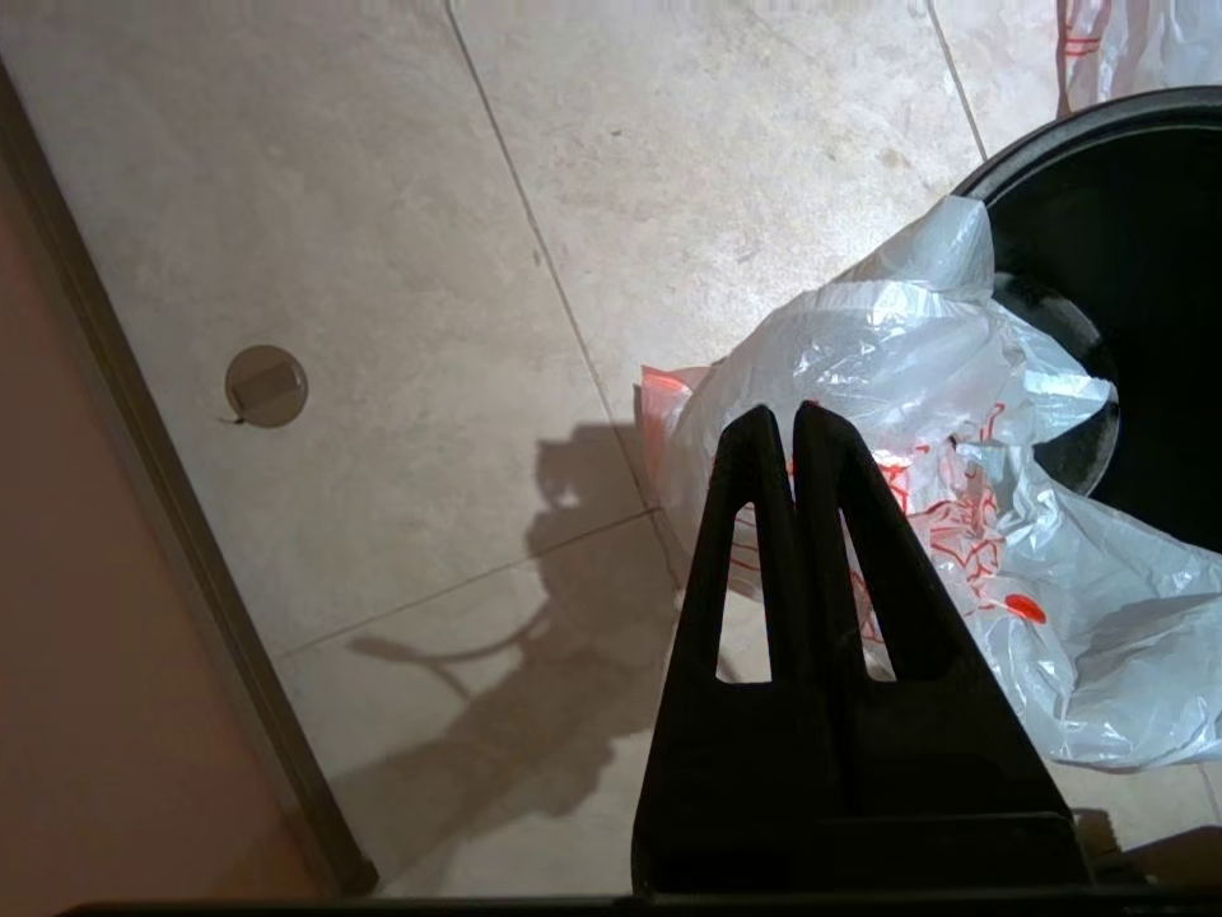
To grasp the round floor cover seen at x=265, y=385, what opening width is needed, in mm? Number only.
60
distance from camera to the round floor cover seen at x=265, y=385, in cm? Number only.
58.4
